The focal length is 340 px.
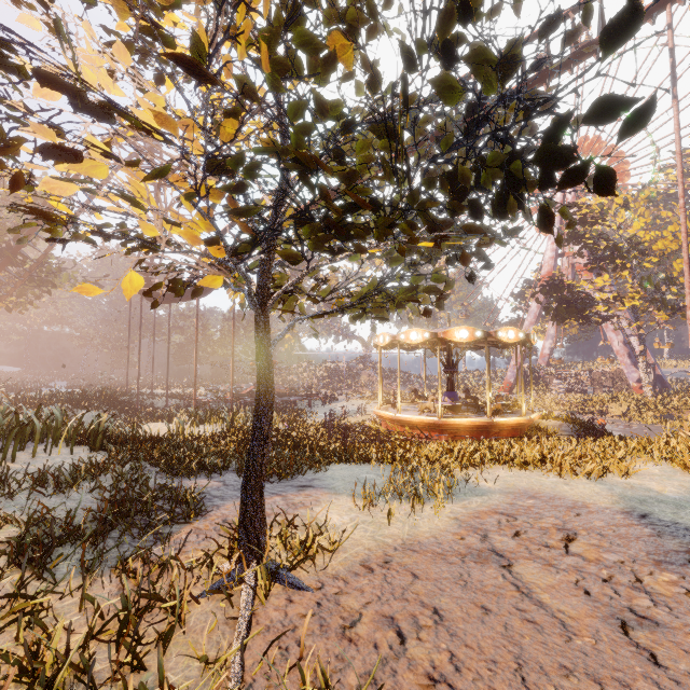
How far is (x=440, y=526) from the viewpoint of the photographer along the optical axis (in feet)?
15.5

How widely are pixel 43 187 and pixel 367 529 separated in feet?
15.7

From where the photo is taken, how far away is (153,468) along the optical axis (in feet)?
23.5

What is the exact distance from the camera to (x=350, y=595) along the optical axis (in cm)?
327

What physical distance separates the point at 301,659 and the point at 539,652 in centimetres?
182

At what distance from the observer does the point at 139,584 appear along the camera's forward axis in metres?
2.78

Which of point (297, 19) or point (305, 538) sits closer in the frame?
point (297, 19)

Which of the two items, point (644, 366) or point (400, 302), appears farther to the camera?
point (644, 366)

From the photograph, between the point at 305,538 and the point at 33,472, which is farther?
the point at 33,472

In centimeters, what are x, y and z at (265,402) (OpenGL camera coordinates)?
(-80, -58, -347)

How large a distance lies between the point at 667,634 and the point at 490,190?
3.80 metres

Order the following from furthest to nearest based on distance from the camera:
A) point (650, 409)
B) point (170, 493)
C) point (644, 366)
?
1. point (644, 366)
2. point (650, 409)
3. point (170, 493)

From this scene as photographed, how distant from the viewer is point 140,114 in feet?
8.21

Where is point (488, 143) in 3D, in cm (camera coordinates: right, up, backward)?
(159, 222, -381)

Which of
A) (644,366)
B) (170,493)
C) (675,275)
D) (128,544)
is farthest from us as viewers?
(644,366)

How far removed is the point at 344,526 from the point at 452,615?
194cm

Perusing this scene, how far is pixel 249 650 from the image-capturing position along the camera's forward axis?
2570 mm

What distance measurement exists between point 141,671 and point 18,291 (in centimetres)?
3621

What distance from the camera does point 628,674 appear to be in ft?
7.99

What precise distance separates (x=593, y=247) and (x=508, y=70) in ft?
126

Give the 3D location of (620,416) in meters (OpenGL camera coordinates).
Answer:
(22.28, -5.80, -27.91)

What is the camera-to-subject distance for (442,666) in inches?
97.9

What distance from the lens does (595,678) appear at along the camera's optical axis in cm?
240
